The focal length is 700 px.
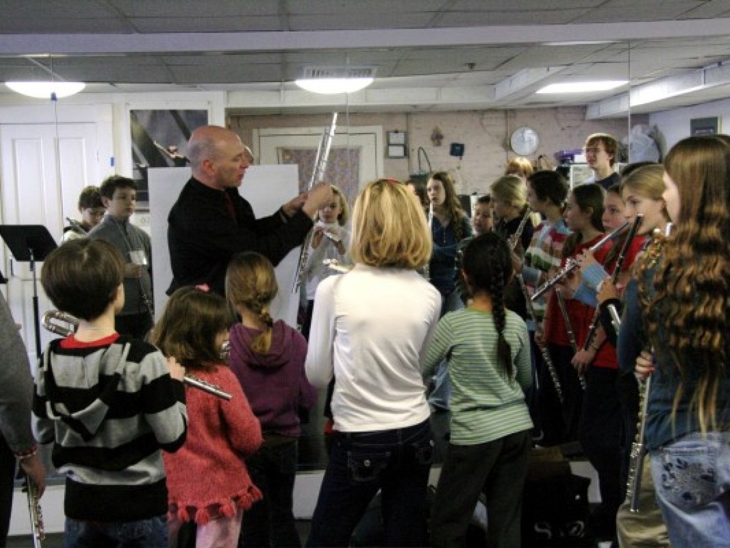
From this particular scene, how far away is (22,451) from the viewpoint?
190cm

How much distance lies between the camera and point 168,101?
346cm

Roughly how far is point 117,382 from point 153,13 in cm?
221

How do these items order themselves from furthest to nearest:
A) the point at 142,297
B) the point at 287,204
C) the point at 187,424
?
the point at 142,297 > the point at 287,204 > the point at 187,424

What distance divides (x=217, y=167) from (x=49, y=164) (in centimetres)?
133

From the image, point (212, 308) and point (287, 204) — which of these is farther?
point (287, 204)

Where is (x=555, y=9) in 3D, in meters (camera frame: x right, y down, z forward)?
(0.92, -1.28, 3.41)

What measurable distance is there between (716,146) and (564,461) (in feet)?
5.70

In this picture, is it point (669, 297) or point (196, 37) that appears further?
point (196, 37)

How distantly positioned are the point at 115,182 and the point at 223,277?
1.13 metres

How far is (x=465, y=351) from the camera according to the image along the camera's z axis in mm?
2304

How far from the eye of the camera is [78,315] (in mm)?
1664

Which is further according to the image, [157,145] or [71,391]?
[157,145]

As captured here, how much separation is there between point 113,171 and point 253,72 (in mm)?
864

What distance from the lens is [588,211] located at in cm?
314

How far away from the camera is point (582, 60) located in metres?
3.75

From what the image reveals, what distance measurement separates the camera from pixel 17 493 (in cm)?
318

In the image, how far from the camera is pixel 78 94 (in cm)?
346

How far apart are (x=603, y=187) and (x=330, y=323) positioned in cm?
196

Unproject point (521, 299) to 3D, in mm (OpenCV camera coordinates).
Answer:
(762, 125, 3415)

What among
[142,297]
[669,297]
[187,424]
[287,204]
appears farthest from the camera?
[142,297]

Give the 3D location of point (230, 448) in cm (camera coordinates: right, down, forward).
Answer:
(-41, 53, 212)

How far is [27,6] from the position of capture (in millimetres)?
3059
